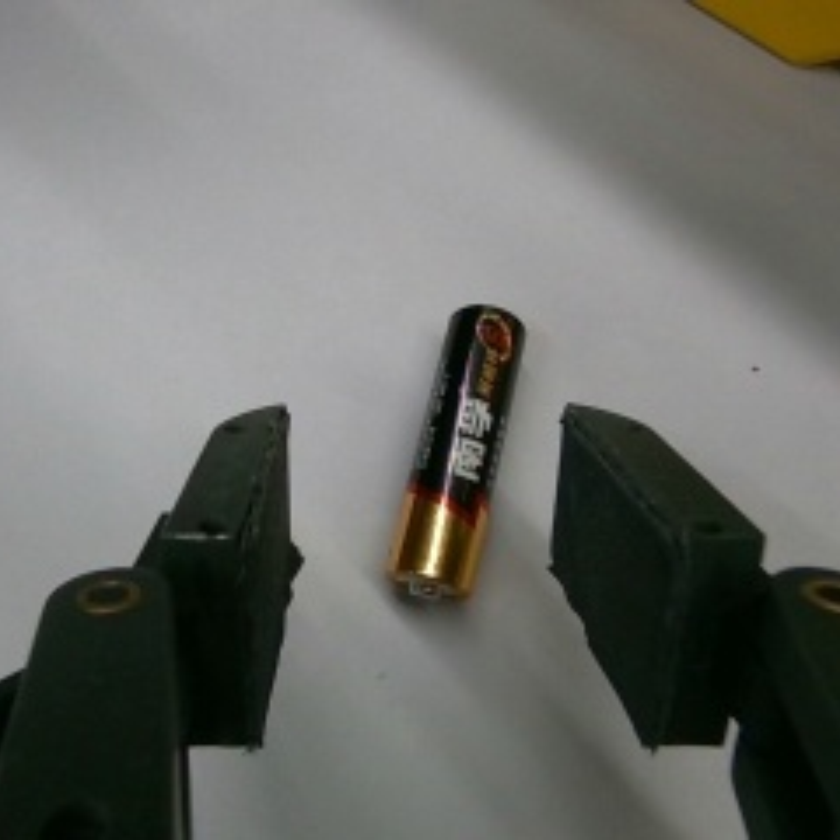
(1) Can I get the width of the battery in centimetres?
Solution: 1.3cm
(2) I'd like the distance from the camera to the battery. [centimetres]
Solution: 12.2cm
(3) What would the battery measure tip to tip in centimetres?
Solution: 5.0cm
